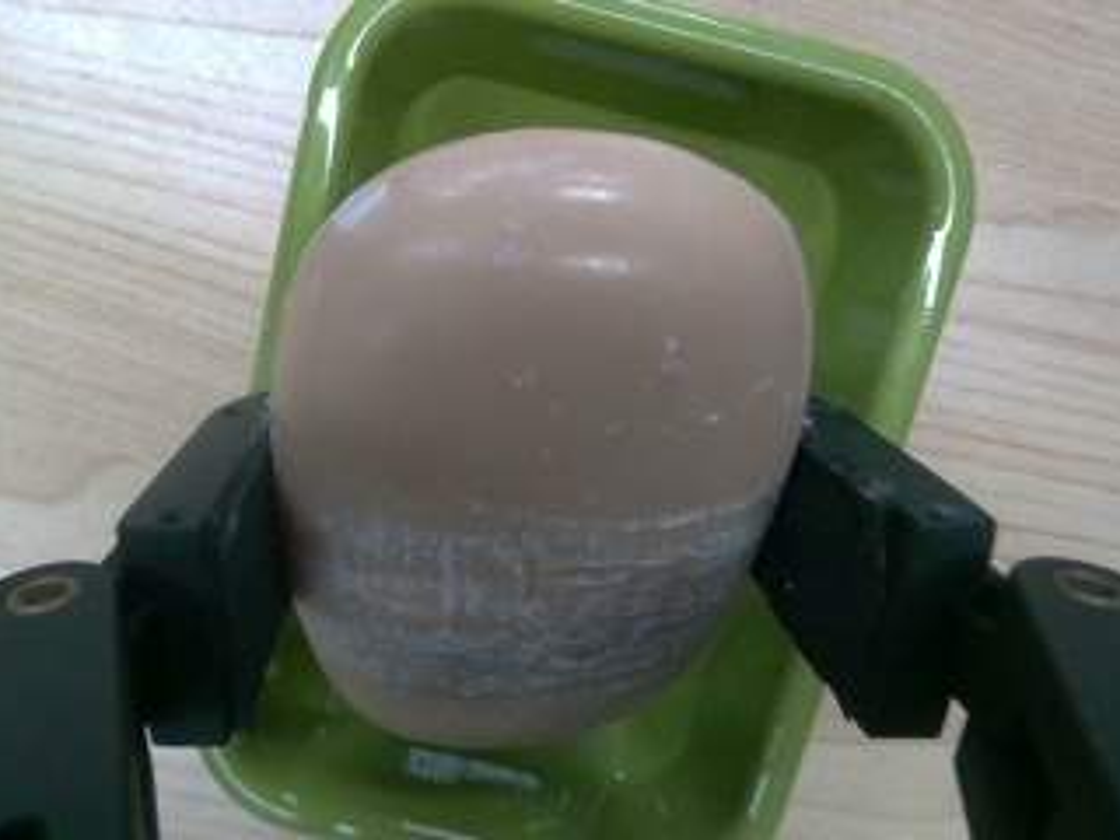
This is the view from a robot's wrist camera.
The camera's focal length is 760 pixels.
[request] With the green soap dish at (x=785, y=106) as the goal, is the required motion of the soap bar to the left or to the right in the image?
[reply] right
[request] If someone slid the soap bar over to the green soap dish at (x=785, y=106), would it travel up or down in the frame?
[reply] up
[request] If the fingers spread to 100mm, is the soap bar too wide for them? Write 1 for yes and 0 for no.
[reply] 0
